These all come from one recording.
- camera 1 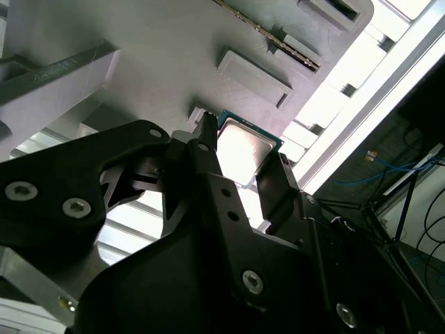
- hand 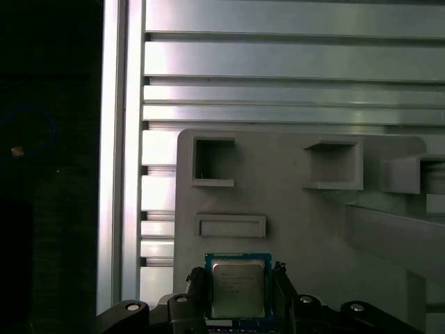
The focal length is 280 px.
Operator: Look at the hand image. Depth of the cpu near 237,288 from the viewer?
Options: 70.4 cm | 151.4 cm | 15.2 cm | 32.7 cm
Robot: 15.2 cm
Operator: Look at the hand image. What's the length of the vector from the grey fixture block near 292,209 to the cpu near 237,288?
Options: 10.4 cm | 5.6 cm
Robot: 10.4 cm
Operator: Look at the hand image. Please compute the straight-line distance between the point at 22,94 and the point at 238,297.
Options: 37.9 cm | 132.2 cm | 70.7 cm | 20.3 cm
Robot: 132.2 cm
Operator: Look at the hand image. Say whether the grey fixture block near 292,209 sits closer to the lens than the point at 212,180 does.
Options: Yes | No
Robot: No
